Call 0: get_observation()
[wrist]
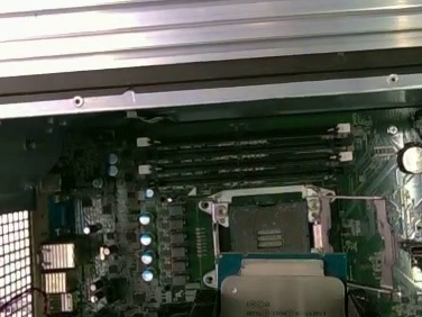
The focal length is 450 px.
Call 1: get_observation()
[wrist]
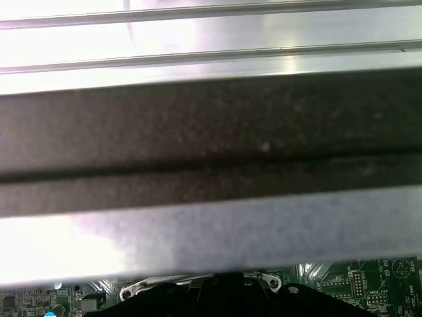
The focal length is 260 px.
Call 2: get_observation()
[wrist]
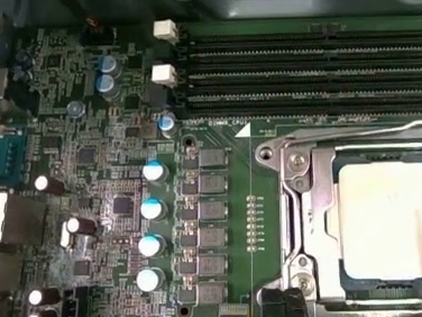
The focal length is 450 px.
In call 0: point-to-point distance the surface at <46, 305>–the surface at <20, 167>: 11.5 cm.
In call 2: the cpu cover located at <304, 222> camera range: 16.9 cm.
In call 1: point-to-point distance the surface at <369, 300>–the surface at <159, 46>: 23.6 cm.
